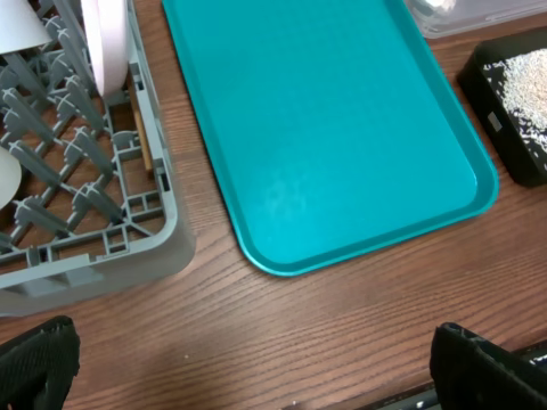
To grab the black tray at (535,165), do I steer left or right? I'm going with right.
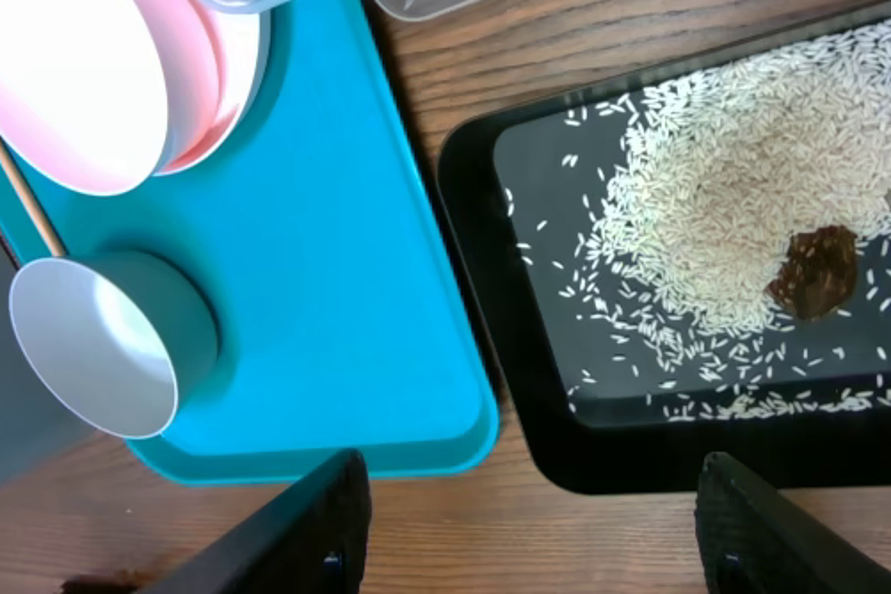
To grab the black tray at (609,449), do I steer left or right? I'm going with right.
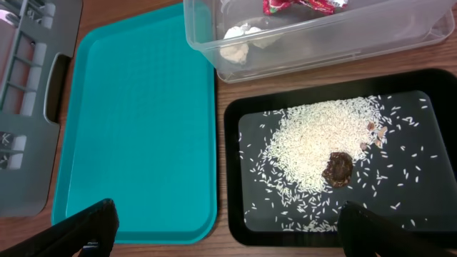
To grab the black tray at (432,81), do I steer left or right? I'm going with right.
